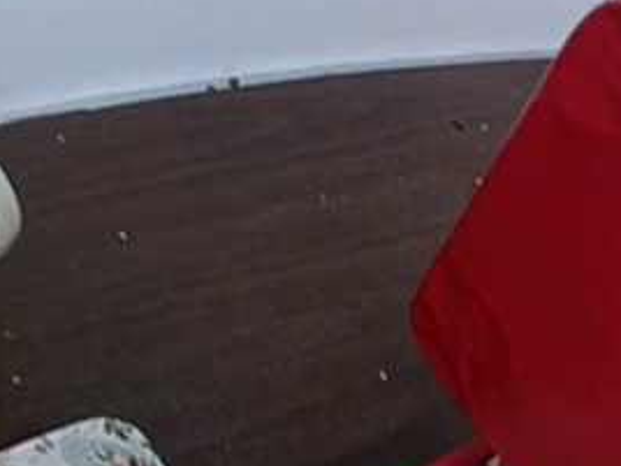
Between the spot at [494, 390] and the spot at [566, 149], the one that lies farther from the camera is the spot at [494, 390].
In camera coordinates, the spot at [585, 47] has a depth of 16.7 cm.
The depth of the spot at [601, 151] is 17.3 cm.
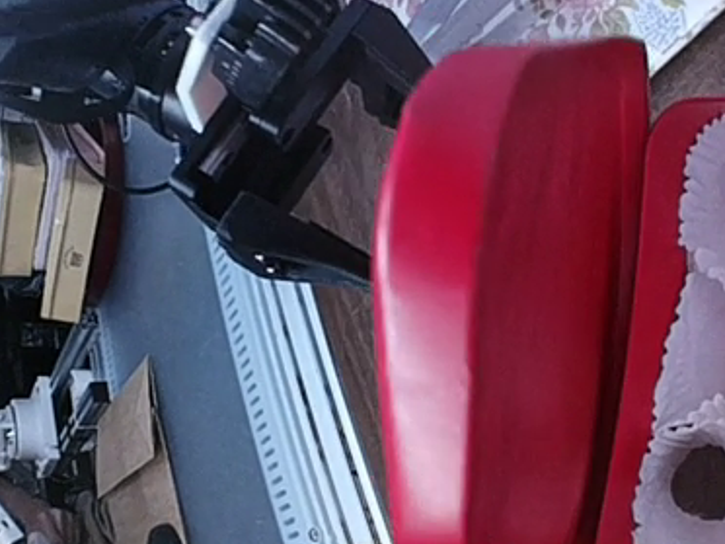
Between the spot at [47, 209] and the spot at [718, 353], the one that lies farther from the camera is the spot at [47, 209].
In camera coordinates, the spot at [78, 289] has a depth of 79.2 cm.
The depth of the spot at [609, 14] is 27.5 cm.
